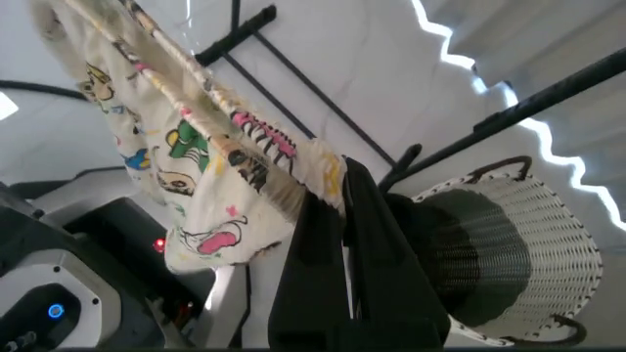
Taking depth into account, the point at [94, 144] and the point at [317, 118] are 27 inches apart.
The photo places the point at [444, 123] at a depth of 48 inches.
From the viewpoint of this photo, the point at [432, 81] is 49 inches away.
